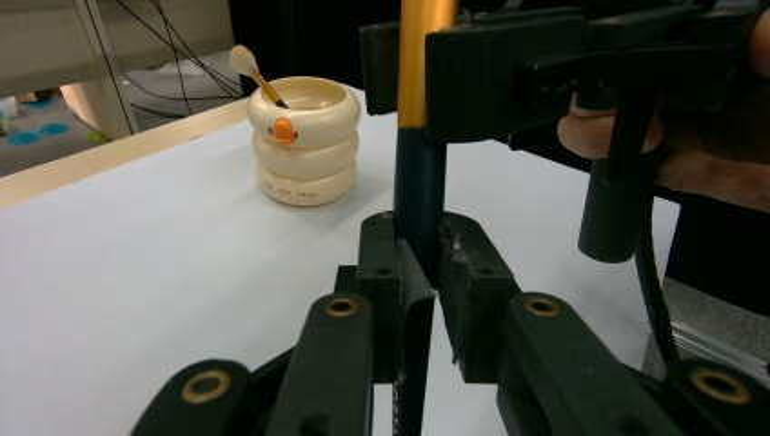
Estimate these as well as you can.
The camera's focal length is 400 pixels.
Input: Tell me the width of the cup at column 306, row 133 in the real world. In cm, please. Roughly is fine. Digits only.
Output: 10
